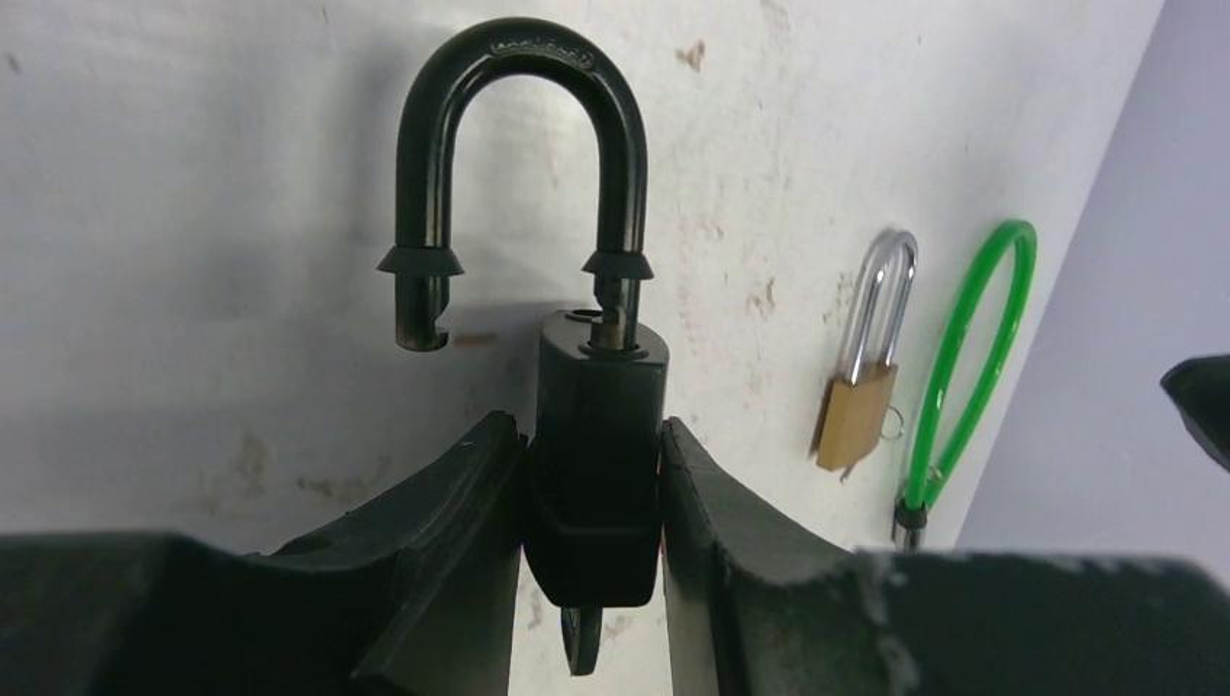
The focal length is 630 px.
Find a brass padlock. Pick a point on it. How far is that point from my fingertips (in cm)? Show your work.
Where the fingertips would meet: at (590, 427), depth ≈ 14.9 cm
Brass padlock: at (860, 387), depth ≈ 29.4 cm
Forward = object depth - fingertip depth = 29.4 - 14.9 = 14.5 cm
Right of the fingertips ≈ 12.2 cm
Down from the fingertips ≈ -0.2 cm
Distance = sqrt(forward^2 + right^2 + down^2) = sqrt(14.5^2 + 12.2^2 + (-0.2)^2) = 19.0 cm
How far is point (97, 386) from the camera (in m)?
0.095
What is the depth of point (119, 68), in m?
0.085
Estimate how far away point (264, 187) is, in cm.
10.2
